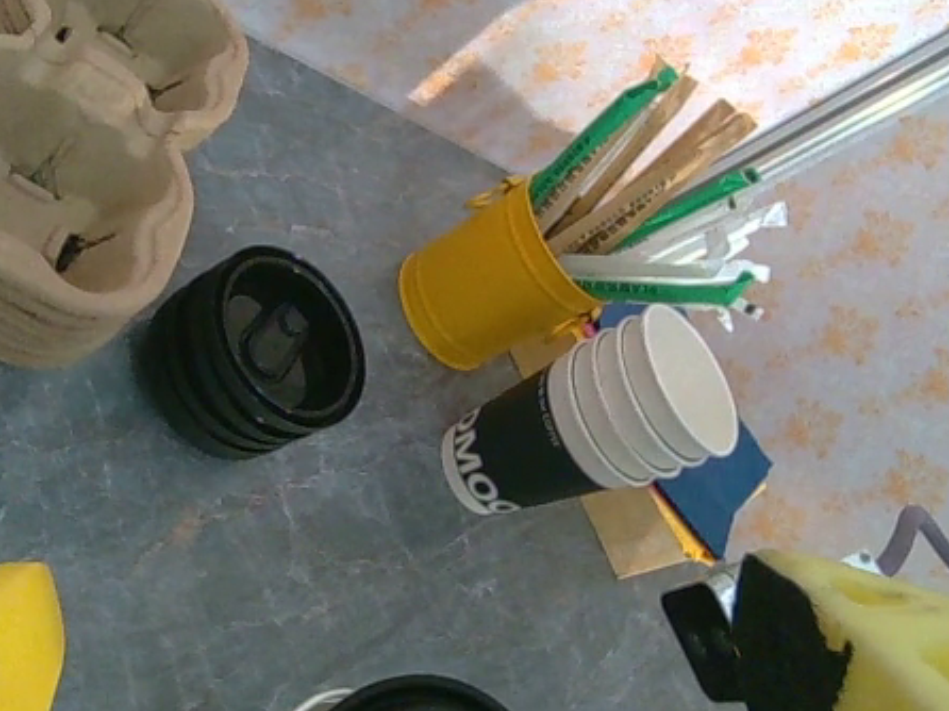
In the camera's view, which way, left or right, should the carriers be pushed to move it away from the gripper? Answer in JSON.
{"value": "left"}

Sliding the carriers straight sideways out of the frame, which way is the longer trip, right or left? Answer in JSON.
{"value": "right"}

